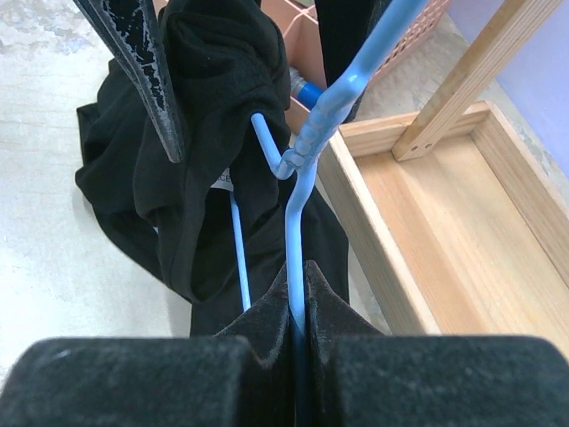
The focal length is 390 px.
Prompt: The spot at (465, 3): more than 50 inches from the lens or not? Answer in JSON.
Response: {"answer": false}

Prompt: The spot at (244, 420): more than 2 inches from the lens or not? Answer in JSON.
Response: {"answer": false}

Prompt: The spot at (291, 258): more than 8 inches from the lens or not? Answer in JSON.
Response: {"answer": false}

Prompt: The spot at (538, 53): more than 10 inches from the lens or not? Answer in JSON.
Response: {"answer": true}

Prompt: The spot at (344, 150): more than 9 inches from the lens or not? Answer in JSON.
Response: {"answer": true}

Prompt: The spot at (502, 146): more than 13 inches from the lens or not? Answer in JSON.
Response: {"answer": true}

